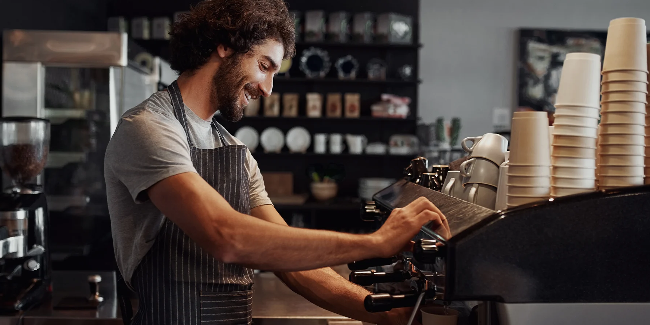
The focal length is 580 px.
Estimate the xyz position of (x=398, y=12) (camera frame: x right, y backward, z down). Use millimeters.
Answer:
(659, -5198, -1342)

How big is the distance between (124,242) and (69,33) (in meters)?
2.19

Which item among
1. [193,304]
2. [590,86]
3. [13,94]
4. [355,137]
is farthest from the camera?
[355,137]

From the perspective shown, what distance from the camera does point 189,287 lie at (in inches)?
49.2

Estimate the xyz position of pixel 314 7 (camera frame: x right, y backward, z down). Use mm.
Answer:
(-96, -5198, -1391)

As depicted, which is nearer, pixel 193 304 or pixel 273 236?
pixel 273 236

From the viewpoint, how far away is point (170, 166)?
1.05m

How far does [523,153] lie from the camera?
3.07ft

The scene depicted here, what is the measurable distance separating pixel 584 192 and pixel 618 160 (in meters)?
0.10

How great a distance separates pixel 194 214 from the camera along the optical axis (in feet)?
3.31

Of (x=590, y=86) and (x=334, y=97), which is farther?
(x=334, y=97)

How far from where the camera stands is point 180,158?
1.07 metres

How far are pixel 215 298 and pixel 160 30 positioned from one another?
415cm

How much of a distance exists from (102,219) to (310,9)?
277 cm

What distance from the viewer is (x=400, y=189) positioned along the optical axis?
1530 millimetres

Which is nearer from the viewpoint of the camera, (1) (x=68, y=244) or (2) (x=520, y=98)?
(1) (x=68, y=244)

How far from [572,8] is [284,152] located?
3071 millimetres

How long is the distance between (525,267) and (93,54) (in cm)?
279

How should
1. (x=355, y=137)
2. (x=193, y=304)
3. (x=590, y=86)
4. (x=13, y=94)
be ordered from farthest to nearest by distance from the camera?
(x=355, y=137) > (x=13, y=94) > (x=193, y=304) > (x=590, y=86)

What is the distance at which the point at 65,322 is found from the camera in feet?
5.73

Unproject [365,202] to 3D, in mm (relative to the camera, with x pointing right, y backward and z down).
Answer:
(110, -1571, 107)

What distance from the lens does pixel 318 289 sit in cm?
147

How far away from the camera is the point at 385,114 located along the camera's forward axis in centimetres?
496
